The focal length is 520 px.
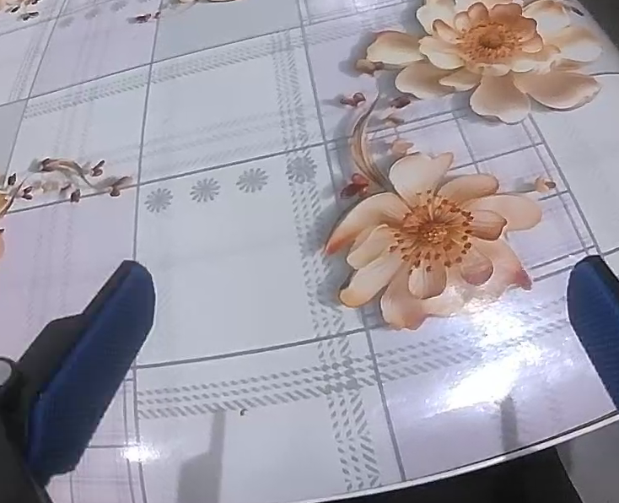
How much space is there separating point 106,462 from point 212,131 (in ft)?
0.576

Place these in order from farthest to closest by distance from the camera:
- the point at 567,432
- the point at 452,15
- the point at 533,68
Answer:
the point at 452,15 > the point at 533,68 > the point at 567,432

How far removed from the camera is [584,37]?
0.248m

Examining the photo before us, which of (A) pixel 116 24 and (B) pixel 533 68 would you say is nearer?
(B) pixel 533 68

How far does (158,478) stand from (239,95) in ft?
0.660

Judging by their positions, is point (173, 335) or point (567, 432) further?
point (173, 335)

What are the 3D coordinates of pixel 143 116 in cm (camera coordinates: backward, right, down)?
(-28.5, -9.8, -7.4)

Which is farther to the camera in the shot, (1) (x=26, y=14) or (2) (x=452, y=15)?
(1) (x=26, y=14)

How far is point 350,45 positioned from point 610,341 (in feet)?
0.781

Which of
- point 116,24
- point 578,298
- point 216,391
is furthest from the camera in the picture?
point 116,24

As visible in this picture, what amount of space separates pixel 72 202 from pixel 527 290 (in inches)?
9.09

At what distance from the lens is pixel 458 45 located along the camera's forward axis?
0.263 m

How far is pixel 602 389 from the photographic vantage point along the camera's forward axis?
0.170 meters

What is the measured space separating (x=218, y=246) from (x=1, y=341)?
5.06 inches

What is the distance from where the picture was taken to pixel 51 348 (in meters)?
0.084

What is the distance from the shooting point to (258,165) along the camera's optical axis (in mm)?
252

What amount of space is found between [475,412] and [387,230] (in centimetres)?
8.6

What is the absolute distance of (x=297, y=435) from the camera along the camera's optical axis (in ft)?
0.624

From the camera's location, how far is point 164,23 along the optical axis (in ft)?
1.070

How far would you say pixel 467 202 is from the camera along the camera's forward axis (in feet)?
0.718

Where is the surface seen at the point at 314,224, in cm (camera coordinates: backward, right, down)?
(-23.1, 0.2, -1.2)

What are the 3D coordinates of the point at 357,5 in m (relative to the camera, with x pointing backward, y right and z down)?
(-0.297, 0.029, -0.153)

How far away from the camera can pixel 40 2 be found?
1.254 ft
